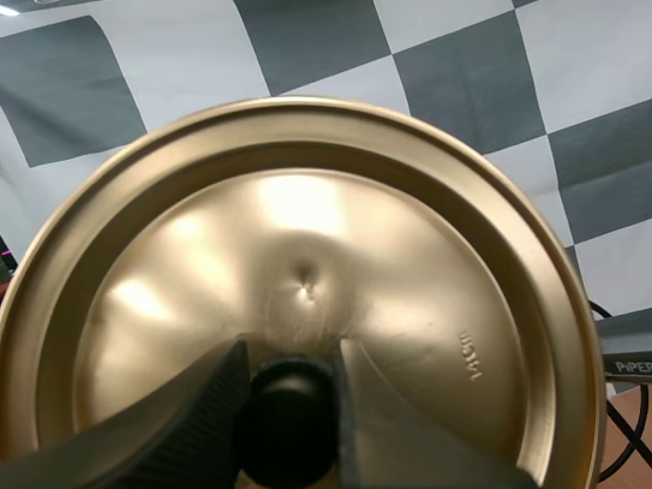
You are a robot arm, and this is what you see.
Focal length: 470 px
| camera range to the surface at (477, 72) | 0.57 meters. |
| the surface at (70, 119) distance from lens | 0.58 meters. |
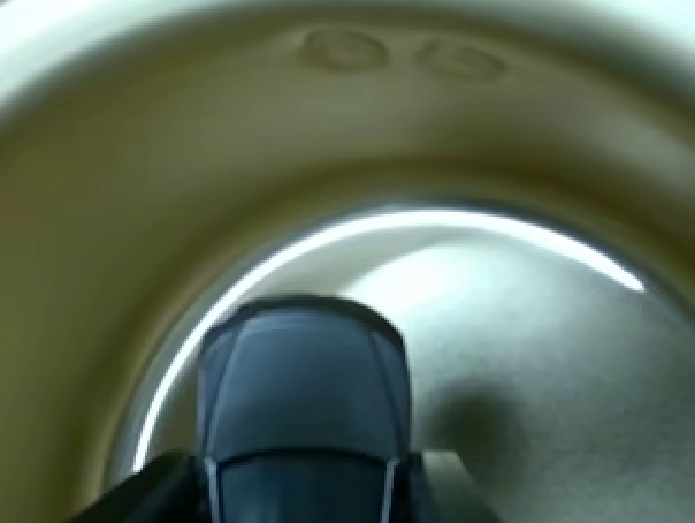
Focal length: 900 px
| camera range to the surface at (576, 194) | 0.13 meters. |
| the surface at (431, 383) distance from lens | 0.14 meters. |
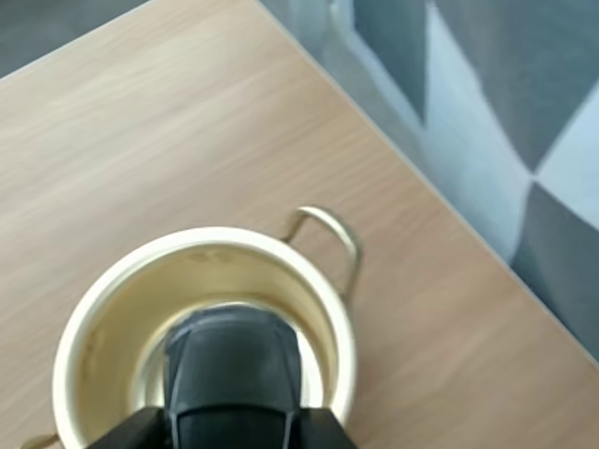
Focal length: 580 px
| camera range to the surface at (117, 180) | 0.43 meters. |
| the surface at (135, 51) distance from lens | 0.47 meters. |
